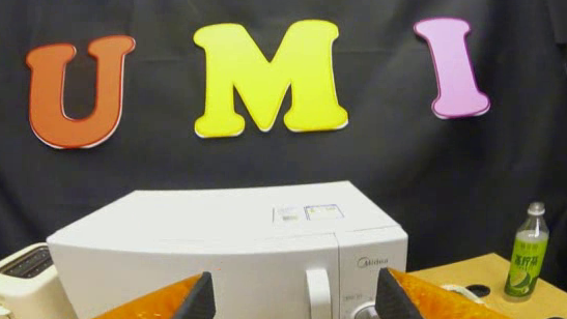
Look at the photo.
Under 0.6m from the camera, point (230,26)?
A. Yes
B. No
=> B.
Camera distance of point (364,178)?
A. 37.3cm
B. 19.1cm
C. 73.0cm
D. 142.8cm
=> C.
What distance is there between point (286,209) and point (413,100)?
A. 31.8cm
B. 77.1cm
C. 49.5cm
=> C.
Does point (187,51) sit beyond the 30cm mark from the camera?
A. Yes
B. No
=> A.
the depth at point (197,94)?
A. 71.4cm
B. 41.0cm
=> A.
